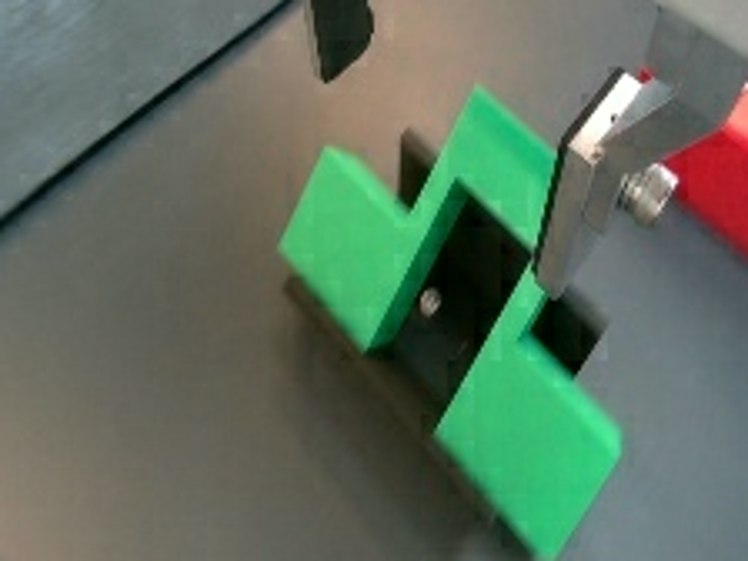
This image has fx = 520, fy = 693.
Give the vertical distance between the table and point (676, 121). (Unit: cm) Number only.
17.9

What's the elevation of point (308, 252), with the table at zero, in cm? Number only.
3.6

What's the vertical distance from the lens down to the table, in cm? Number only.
25.0

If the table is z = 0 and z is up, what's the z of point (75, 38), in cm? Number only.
3.6

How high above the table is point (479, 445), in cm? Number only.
3.7

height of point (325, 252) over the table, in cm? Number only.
3.9

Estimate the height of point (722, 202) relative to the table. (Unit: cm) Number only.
1.9

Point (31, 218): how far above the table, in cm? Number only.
0.0

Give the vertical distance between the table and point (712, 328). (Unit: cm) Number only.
0.0

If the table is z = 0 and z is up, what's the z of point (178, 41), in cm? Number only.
1.7

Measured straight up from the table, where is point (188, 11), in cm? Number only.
2.3

